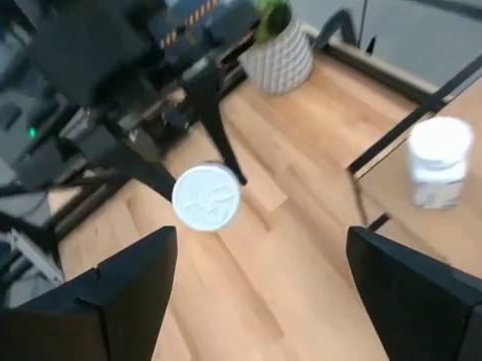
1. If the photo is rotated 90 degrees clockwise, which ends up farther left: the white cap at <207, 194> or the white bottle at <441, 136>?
The white cap
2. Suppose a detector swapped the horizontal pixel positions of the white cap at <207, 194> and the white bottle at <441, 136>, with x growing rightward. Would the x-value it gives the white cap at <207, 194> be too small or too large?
Too large
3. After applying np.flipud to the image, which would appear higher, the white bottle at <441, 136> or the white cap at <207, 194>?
The white cap
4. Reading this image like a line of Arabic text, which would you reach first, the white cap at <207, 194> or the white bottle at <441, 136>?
The white bottle
